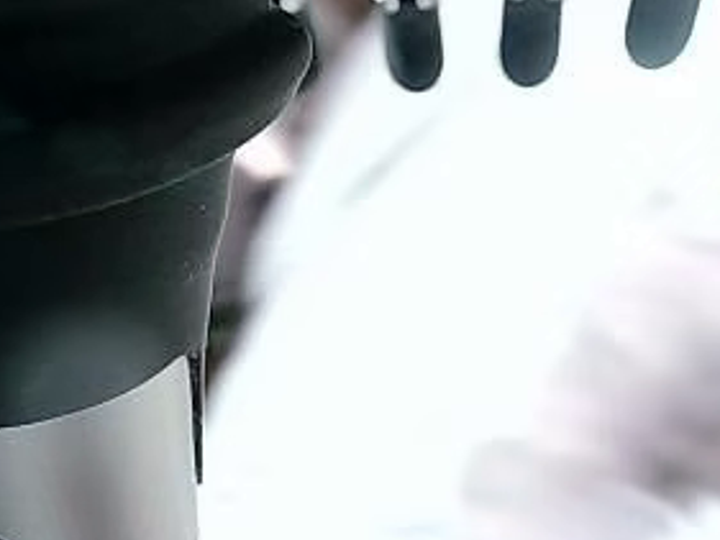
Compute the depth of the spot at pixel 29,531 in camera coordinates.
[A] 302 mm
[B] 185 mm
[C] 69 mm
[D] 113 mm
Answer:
C
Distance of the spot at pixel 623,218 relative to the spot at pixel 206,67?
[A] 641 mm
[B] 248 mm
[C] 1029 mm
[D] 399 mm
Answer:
D
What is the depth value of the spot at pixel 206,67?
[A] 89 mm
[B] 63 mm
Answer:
B
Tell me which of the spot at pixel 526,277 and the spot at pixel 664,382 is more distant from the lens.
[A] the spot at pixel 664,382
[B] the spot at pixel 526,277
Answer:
B
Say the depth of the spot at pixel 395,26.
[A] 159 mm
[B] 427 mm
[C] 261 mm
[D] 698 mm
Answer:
A
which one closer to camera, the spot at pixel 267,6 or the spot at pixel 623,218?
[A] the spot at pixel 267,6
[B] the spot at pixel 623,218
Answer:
A
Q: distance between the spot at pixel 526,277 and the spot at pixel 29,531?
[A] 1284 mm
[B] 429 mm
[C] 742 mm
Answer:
B
